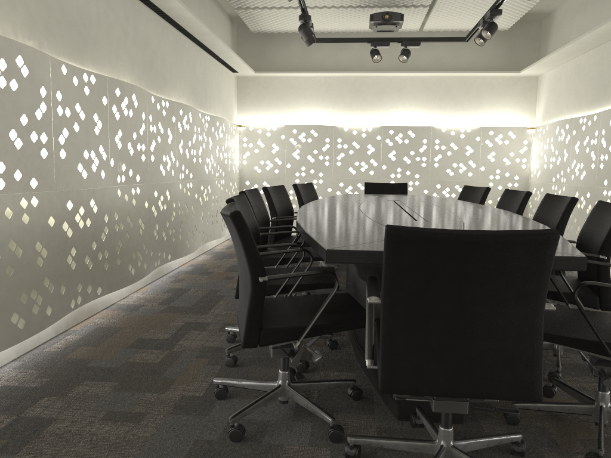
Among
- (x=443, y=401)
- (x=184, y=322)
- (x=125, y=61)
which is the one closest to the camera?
(x=443, y=401)

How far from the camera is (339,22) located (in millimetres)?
5911

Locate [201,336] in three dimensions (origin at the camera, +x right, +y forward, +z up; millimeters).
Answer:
(-544, 2778, -566)

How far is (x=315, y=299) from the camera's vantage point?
2033mm

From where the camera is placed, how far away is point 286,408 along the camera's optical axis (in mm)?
1971

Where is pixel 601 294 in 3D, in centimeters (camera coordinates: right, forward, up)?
(125, 222, -27)

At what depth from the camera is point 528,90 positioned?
6.42 m

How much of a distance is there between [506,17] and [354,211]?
3.90m

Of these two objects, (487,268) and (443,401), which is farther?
(443,401)

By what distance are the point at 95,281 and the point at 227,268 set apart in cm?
164

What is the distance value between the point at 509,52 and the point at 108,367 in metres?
5.92

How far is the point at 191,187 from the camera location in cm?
497

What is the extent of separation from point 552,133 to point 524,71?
0.91 m

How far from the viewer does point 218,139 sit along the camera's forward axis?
5.65 m

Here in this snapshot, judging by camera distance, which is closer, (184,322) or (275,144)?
(184,322)

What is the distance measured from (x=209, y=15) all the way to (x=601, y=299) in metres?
4.64

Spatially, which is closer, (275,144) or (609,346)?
(609,346)

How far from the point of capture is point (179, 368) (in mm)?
2336

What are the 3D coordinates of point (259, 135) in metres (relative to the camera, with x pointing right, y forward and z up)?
(-0.58, 6.66, 1.18)

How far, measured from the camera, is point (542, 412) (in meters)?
1.97

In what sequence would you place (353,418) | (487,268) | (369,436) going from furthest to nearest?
(353,418) > (369,436) > (487,268)

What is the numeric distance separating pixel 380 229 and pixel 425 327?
0.76 meters

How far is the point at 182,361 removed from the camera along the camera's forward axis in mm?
2422
